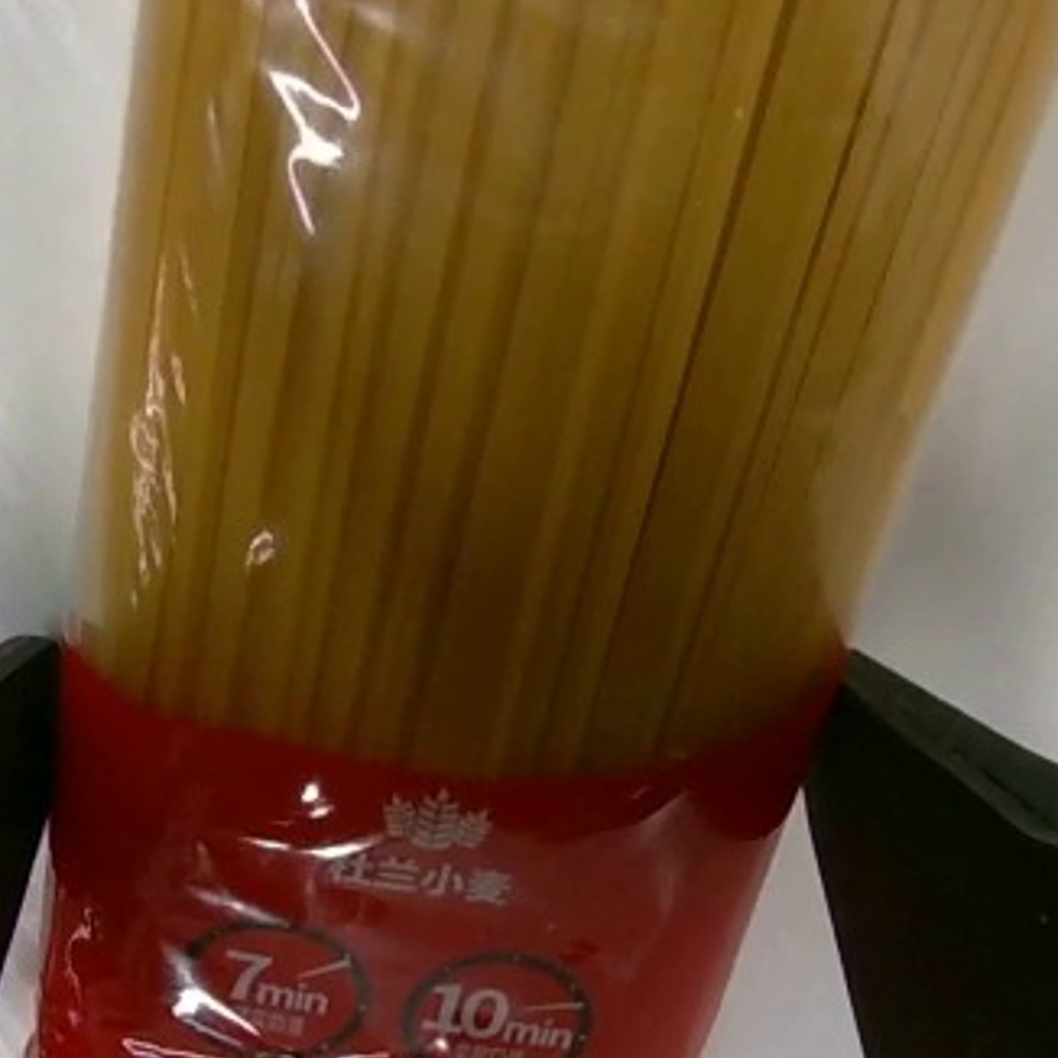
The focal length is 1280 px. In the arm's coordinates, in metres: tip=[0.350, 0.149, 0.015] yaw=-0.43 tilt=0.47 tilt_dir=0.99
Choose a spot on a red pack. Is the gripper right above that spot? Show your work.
Red pack: pixel (348, 981)
Spot straight below the gripper: (423, 667)
Error right in the picture ≈ -0.009 m
Error up in the picture ≈ -0.024 m
Picture right, in the arm's axes = (cos(yaw), sin(yaw)) = (cos(-0.43), sin(-0.43)) = (0.909, -0.417)
Picture up, in the arm's axes = (-sin(yaw), cos(yaw)) = (0.417, 0.909)
Move = error right × picture right + error up × picture up = -0.009 × (0.909, -0.417) + (-0.024) × (0.417, 0.909) = (-0.018, -0.018) m
Target = tip + move = (0.350, 0.149) + (-0.018, -0.018) = (0.332, 0.131) m
Length of the move = √((-0.018)² + (-0.018)²) = 0.025 m
Lined up (within 0.02 m)? 0.025 ≥ 0.02, so no
